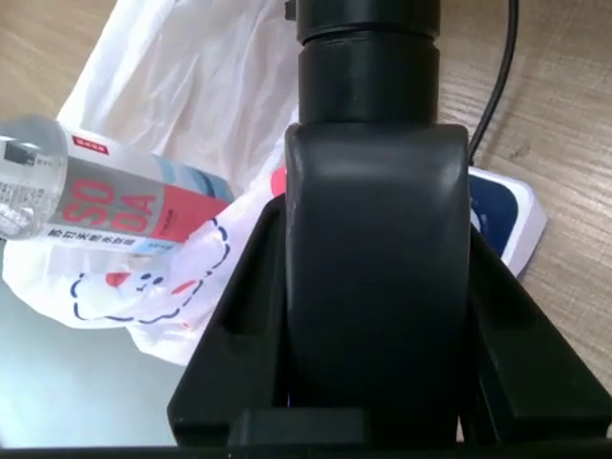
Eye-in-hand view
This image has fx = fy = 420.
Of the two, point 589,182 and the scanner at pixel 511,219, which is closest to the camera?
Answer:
the scanner at pixel 511,219
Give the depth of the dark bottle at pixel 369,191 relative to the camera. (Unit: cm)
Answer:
8.0 cm
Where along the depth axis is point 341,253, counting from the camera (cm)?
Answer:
8.3 cm
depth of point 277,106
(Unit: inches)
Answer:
11.9 in
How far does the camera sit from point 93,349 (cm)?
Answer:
151.3 cm
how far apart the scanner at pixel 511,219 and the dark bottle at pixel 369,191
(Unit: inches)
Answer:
4.1 in
